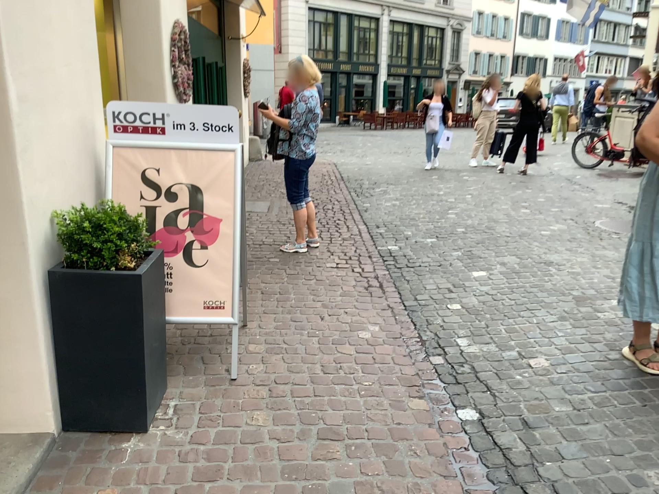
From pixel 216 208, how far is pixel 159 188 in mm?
296

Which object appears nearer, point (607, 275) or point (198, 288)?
point (198, 288)

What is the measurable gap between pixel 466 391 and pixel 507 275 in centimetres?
183

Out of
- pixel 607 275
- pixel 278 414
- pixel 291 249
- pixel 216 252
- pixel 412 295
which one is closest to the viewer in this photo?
pixel 278 414

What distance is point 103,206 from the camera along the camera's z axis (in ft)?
7.64

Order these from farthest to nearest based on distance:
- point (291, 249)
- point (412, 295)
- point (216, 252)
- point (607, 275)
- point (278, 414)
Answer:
point (291, 249), point (607, 275), point (412, 295), point (216, 252), point (278, 414)

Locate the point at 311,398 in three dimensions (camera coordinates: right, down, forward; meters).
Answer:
(-0.06, 0.72, 2.60)

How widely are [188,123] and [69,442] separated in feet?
4.99

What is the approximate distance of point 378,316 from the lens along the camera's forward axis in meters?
3.61

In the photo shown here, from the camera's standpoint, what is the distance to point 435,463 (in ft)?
7.20

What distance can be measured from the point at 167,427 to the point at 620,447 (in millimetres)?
1893

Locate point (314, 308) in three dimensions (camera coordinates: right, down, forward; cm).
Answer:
(-7, 41, 369)

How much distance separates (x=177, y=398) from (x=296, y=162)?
2.65 meters

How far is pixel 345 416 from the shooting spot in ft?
8.10

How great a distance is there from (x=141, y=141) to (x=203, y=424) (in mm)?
1380

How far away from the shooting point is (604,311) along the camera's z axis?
11.7ft

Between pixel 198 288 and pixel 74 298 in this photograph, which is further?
pixel 198 288

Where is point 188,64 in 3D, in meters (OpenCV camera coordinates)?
(-1.14, -1.53, 4.58)

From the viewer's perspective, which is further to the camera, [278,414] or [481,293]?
[481,293]

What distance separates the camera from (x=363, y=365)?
9.68 feet

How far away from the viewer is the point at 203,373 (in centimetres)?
278

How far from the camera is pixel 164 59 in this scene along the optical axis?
4203mm

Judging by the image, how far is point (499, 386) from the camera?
2.75 meters
